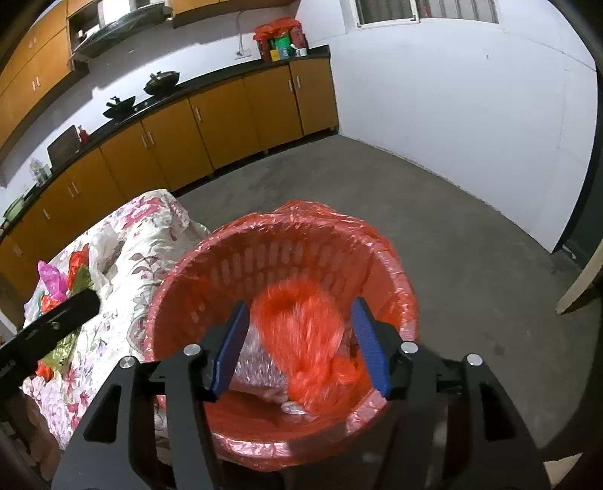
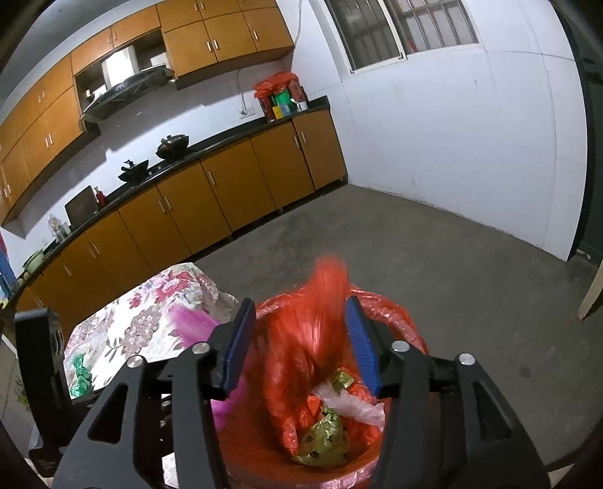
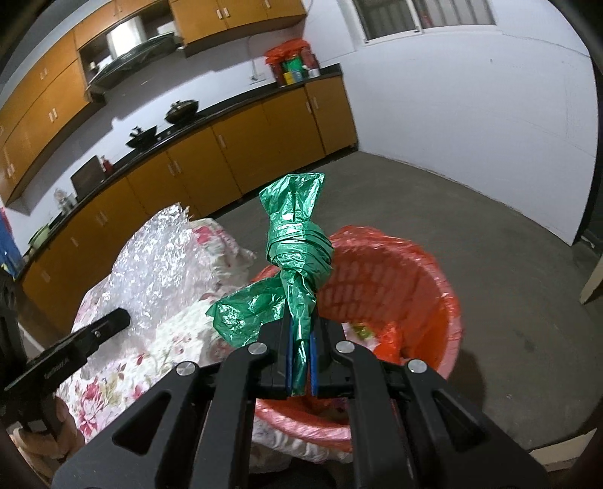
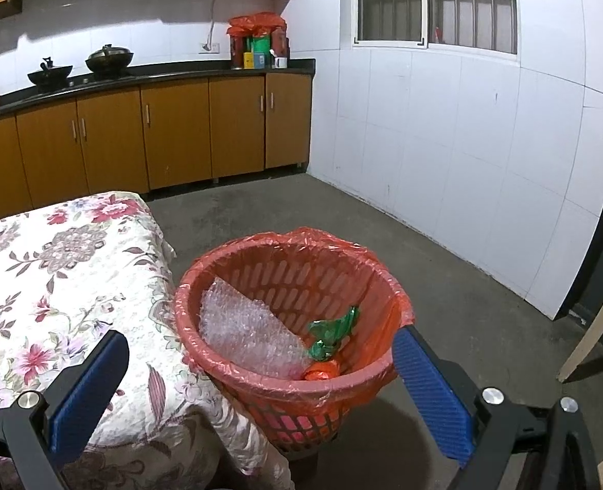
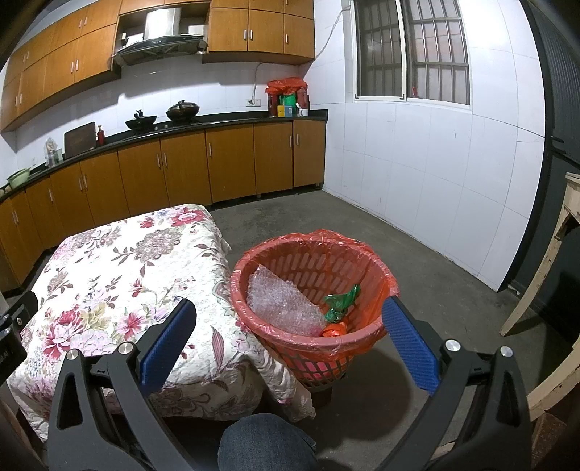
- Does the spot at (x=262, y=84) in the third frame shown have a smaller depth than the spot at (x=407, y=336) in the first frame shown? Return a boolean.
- false
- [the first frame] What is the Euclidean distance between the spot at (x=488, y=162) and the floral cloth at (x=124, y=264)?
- ~1425 mm
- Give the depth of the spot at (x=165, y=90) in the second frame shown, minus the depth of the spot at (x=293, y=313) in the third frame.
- 1476 mm
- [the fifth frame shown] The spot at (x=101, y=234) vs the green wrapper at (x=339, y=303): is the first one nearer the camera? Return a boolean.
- false
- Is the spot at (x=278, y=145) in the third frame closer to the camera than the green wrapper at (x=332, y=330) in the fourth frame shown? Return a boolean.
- false
